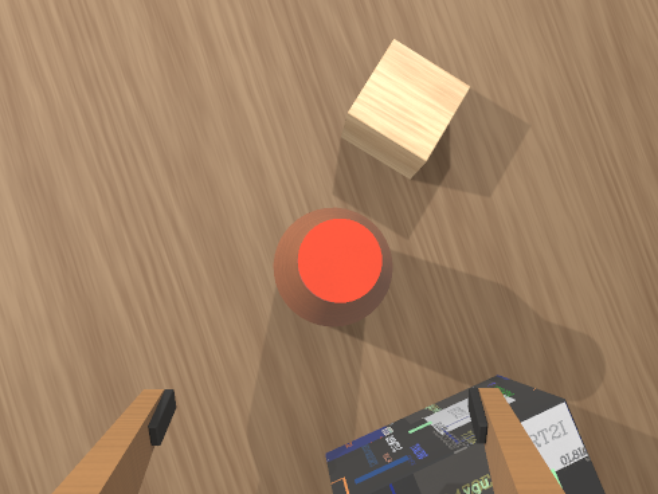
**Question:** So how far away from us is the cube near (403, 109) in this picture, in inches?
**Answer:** 12.2 inches

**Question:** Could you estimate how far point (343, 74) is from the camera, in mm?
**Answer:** 357 millimetres

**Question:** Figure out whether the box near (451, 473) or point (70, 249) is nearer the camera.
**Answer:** the box near (451, 473)

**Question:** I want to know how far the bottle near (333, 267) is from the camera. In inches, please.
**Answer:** 8.6 inches

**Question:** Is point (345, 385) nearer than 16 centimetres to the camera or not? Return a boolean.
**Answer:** false

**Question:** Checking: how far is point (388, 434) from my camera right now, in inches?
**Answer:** 12.6 inches

